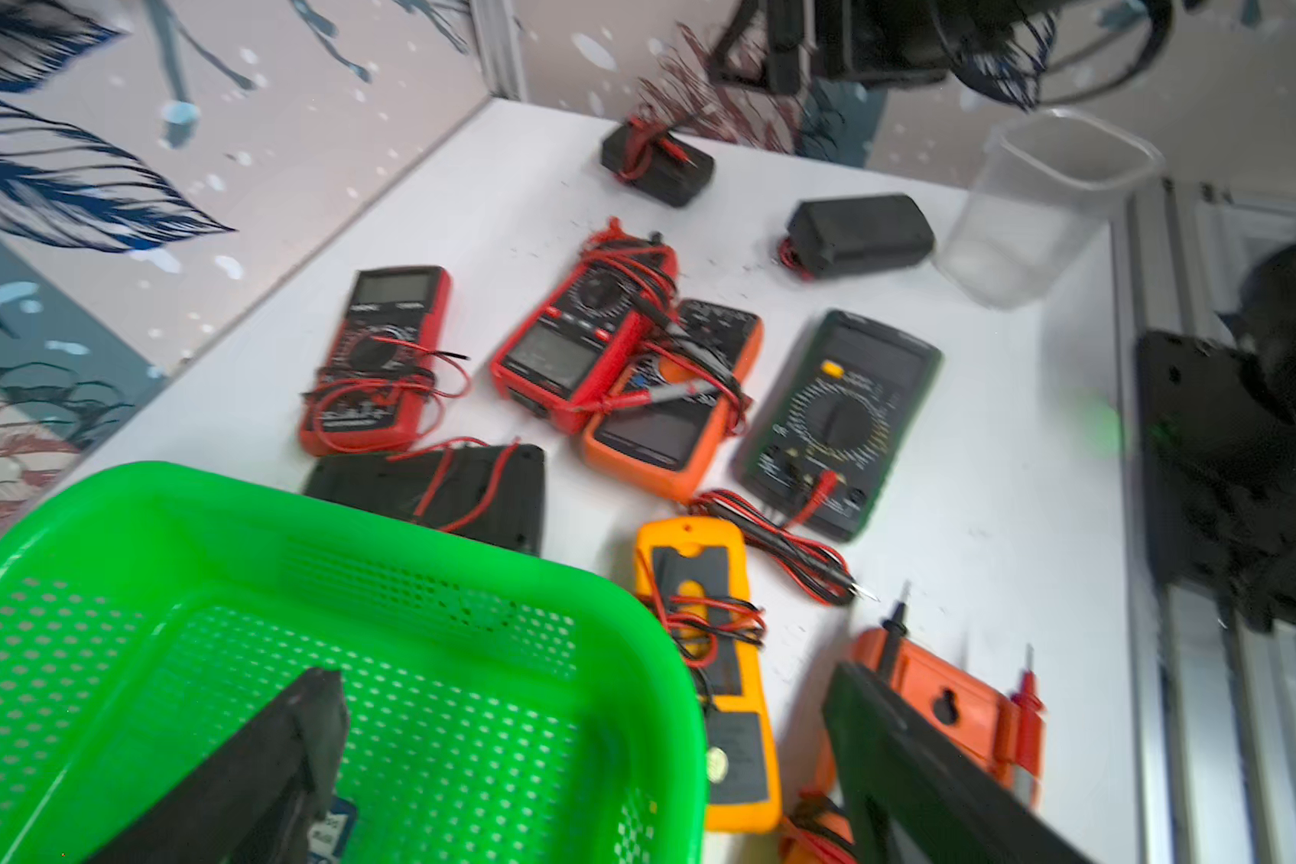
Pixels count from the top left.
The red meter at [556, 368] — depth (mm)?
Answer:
375 mm
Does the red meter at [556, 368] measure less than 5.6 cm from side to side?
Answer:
No
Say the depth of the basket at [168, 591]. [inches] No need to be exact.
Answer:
13 in
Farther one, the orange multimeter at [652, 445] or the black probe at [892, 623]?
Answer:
The orange multimeter
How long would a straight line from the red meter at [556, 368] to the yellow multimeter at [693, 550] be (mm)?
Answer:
154 mm
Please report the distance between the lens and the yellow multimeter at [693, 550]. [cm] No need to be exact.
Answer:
29 cm
